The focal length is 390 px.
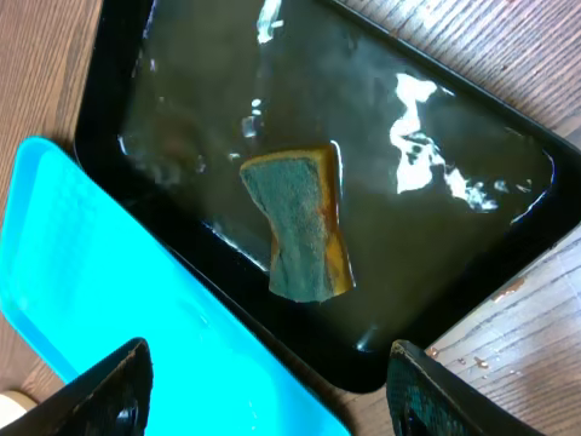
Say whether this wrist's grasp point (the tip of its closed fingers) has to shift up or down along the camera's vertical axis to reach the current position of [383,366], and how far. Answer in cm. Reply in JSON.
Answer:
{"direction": "down", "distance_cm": 6.8}

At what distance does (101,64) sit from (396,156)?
199 mm

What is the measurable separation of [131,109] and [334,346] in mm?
234

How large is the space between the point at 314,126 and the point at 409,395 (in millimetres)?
183

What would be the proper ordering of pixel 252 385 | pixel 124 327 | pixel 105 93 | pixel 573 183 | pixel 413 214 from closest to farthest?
pixel 573 183 < pixel 413 214 < pixel 105 93 < pixel 252 385 < pixel 124 327

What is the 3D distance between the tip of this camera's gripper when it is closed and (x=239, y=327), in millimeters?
242

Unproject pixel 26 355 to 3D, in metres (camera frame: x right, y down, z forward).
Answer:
(-0.379, 0.197, 0.537)

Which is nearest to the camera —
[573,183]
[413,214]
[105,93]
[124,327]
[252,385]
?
[573,183]

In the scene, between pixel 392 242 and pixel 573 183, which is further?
pixel 392 242

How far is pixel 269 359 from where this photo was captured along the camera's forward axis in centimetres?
32.3

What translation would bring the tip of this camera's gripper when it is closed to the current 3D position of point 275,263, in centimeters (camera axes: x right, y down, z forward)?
(-0.4, -0.5, 16.4)

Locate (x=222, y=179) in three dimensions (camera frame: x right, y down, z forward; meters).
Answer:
(-0.050, -0.028, 0.283)

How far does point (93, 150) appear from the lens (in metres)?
0.291

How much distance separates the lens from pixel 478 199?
21.6 cm

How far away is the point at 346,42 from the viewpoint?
0.710 feet

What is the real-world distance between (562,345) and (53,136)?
419mm

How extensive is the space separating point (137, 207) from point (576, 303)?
0.290 metres

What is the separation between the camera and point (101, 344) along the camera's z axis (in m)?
0.432

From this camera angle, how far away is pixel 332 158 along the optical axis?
241 millimetres

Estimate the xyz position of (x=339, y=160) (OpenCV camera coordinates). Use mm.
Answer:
(29, -35, 240)

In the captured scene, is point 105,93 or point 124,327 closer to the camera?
point 105,93

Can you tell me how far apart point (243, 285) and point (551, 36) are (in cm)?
22.9

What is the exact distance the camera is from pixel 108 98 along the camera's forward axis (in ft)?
0.900

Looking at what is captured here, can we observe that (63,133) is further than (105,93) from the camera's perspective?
Yes

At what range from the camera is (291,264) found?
0.252 meters

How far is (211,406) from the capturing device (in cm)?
38.1

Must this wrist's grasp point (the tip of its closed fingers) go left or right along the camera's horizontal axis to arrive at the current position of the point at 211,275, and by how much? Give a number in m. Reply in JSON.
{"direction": "left", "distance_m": 0.052}
